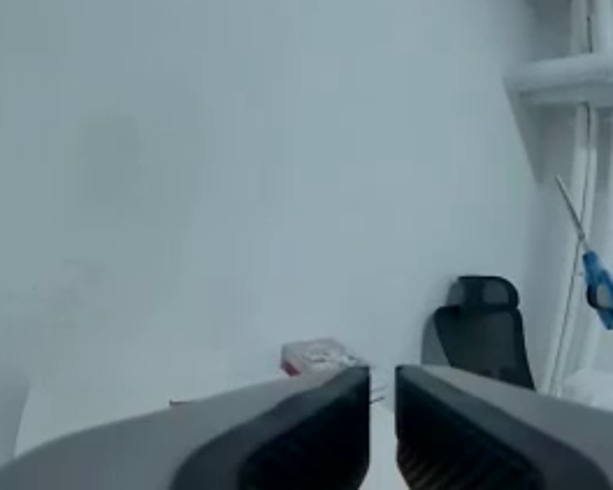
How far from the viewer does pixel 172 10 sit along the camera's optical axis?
70.3 centimetres

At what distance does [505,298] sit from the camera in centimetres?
137.5

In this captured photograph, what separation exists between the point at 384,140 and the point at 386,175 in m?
0.116

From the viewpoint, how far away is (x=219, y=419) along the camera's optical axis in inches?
3.50

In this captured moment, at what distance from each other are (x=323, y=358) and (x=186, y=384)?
0.361 meters

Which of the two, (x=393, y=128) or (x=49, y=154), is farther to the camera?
(x=393, y=128)

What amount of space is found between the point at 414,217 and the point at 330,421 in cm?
118.4

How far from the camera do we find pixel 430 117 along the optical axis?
1178mm

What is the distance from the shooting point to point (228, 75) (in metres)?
0.803

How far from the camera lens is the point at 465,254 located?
4.653 feet

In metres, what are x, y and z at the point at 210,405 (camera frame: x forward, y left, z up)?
(0.096, 0.027, -0.044)

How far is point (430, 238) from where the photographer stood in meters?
1.273

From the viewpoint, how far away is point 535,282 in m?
1.742

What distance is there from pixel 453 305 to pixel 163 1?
1400 millimetres

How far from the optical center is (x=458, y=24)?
3.875ft

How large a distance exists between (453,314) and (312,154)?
85.3cm

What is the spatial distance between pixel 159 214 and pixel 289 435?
788mm

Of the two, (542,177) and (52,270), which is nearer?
(52,270)

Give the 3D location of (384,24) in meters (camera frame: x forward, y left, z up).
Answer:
(0.999, -0.236, 0.729)

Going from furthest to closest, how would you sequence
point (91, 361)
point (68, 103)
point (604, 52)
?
point (604, 52)
point (91, 361)
point (68, 103)

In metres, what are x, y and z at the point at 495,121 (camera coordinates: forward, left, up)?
(1.410, -0.874, 0.570)

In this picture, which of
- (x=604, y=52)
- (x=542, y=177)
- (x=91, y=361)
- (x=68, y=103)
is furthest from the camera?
(x=542, y=177)

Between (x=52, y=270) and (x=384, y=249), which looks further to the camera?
(x=384, y=249)
